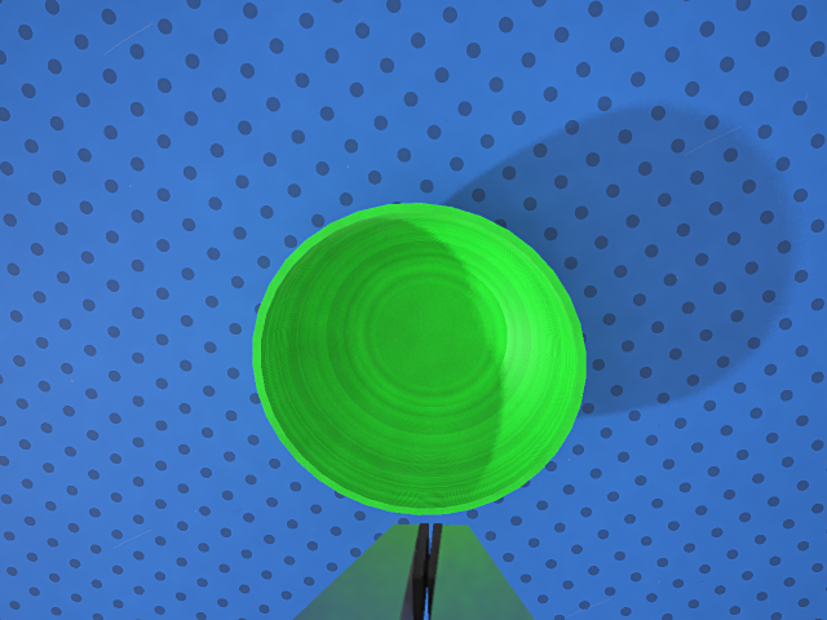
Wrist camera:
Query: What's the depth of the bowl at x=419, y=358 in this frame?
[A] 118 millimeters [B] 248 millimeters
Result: [B] 248 millimeters
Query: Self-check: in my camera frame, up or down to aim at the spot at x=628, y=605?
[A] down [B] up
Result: [A] down
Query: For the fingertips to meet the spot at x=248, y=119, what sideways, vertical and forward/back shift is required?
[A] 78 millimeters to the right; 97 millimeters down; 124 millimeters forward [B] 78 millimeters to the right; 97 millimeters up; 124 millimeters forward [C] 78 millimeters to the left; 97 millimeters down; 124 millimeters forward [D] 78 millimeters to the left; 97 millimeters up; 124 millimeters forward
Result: [D] 78 millimeters to the left; 97 millimeters up; 124 millimeters forward
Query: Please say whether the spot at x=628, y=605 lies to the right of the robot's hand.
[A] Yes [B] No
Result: [A] Yes
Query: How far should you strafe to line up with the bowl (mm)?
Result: 14 millimeters to the left
